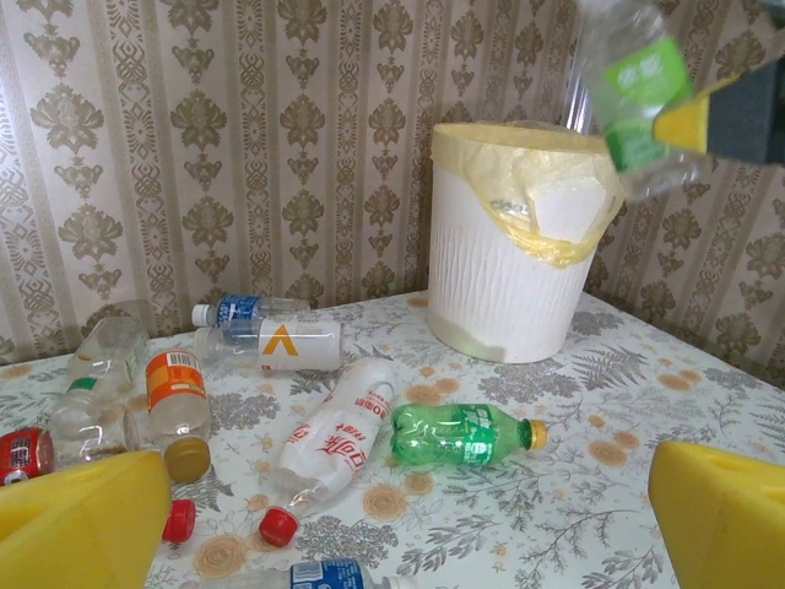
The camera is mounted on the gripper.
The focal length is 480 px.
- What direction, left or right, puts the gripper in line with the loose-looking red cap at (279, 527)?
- Left
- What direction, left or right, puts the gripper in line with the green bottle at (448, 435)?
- Right
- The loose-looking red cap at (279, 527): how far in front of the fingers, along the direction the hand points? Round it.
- 20 centimetres
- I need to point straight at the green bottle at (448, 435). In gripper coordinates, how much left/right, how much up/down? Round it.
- Right 5 centimetres; down 26 centimetres
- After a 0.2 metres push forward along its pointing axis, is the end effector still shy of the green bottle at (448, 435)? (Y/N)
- Y
